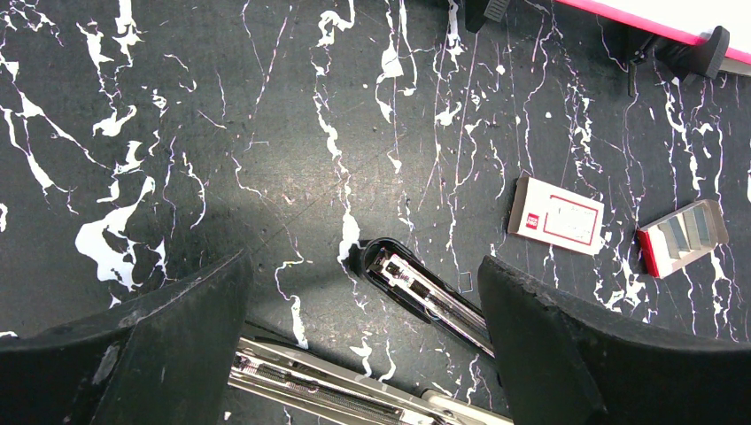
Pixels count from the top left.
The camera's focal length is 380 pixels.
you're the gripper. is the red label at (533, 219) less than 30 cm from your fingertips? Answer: Yes.
